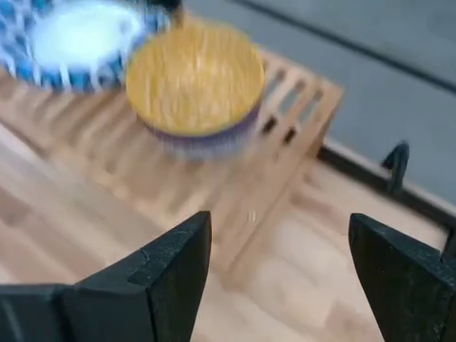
1. Robot gripper fingers open to 6 in: is the patterned bowl near column 196, row 72 narrow enough to fit between them? Return a boolean.
True
2. With respect to the wide blue-and-white bowl near column 14, row 15, what is the relative position of the patterned bowl near column 196, row 72 along the camera's left/right, up/down and forward/back axes? In inches, please. Use signs: + is right and down and forward.
(8, 3, -2)
